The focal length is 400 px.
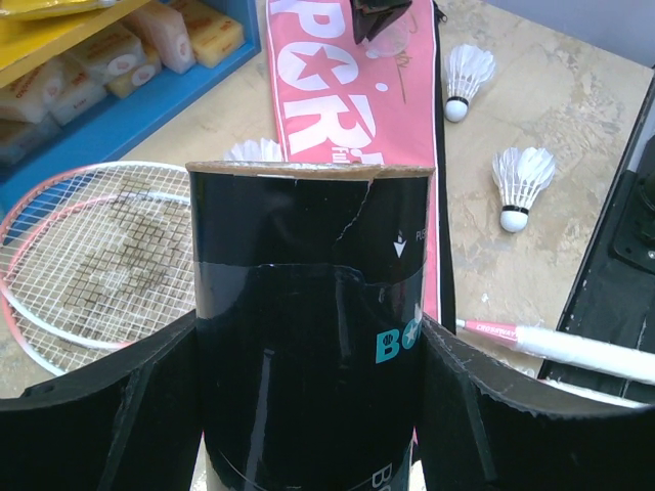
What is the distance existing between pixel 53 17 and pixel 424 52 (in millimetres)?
410

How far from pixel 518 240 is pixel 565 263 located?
5.2cm

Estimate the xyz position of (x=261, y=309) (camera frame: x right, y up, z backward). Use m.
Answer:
(-0.016, -0.014, -0.089)

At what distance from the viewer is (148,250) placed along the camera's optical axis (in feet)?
1.266

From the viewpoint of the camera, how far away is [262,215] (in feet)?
0.270

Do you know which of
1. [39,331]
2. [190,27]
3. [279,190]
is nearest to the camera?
[279,190]

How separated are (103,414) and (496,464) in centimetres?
7.0

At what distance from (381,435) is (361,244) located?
5.2 centimetres

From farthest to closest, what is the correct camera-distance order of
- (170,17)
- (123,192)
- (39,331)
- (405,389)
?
(170,17) > (123,192) > (39,331) > (405,389)

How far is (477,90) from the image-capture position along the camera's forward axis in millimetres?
492

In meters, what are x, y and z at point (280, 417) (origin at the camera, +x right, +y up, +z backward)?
(-0.013, -0.040, -0.094)

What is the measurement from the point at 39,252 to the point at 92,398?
0.407 metres

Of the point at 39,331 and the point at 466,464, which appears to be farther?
the point at 39,331

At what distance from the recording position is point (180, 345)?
10.2 cm

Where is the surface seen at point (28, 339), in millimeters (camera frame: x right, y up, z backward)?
(-270, -80, -348)

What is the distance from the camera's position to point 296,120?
458mm

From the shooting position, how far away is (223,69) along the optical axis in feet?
1.665

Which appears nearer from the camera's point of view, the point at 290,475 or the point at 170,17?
the point at 290,475

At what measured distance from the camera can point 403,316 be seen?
0.097 m

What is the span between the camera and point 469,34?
1.899 feet

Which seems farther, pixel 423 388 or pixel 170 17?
pixel 170 17

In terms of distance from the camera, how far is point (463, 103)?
1.567 ft

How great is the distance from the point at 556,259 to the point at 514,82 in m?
0.267
